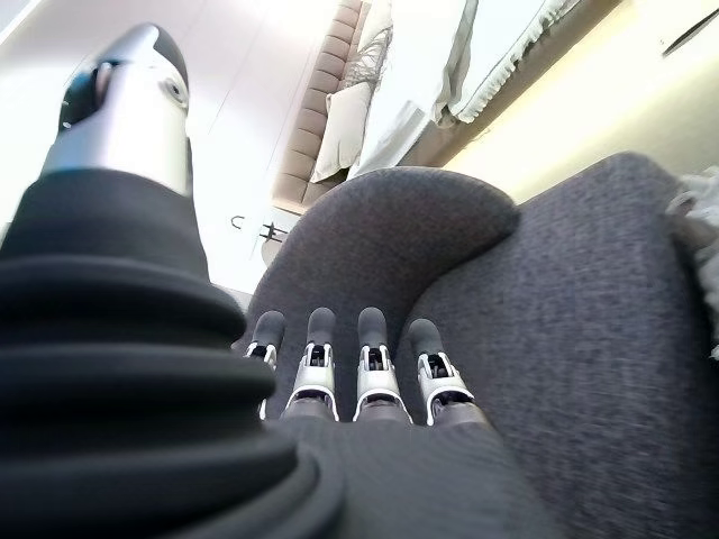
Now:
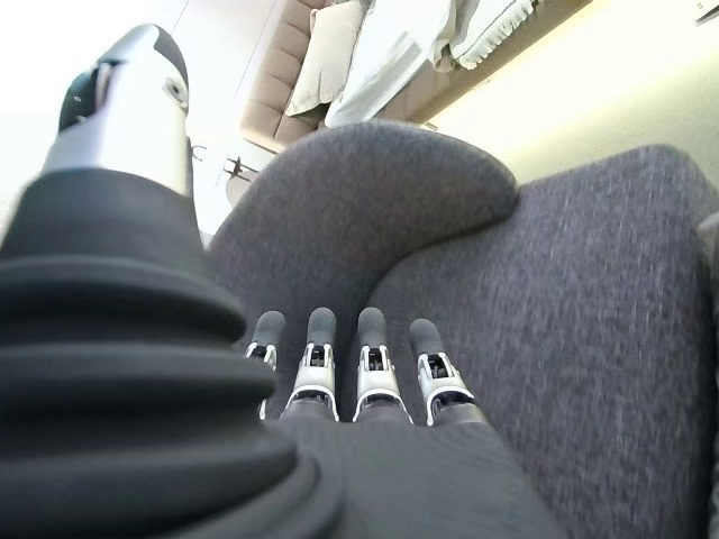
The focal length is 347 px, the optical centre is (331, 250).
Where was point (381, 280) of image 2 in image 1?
[411, 309]
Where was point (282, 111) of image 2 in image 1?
[307, 180]
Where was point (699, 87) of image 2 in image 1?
[676, 107]
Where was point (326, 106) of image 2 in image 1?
[345, 170]
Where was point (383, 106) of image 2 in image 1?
[397, 163]
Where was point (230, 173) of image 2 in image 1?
[265, 237]
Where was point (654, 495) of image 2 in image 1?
[665, 436]
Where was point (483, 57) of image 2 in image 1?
[479, 111]
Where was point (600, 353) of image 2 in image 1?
[601, 325]
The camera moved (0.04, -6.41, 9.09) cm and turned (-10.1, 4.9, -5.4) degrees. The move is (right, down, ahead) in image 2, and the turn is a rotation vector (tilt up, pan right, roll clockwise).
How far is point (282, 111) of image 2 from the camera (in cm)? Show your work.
In image 1: (307, 180)
Lens distortion: small
With the camera's turn undone = (307, 180) rotated by (10.1, -4.9, 5.4) degrees = (285, 109)
Disparity in x = 285 − 282 = 3 px, too small to triangulate
Depth ≈ 208.0 cm
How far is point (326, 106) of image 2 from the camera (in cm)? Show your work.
In image 1: (345, 170)
Lens distortion: small
With the camera's turn undone = (345, 170) rotated by (10.1, -4.9, 5.4) degrees = (326, 103)
Disparity in y = 103 − 106 = -3 px, too small to triangulate
Depth ≈ 204.4 cm
